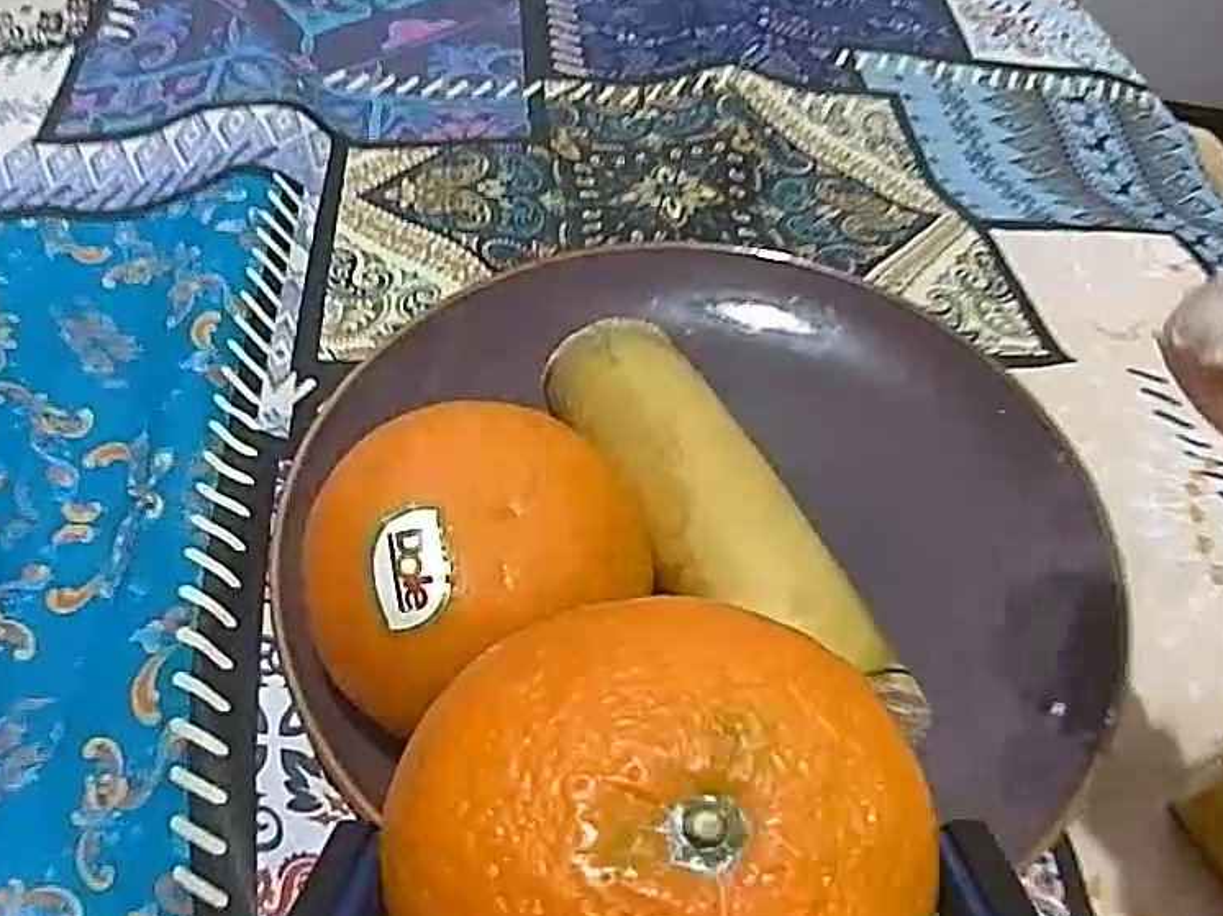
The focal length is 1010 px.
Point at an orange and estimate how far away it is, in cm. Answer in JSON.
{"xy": [659, 836], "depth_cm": 9.1}
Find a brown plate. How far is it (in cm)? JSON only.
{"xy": [932, 474], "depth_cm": 25.1}
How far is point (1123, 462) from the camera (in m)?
0.276
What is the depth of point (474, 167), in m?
0.326
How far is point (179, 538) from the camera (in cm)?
20.5
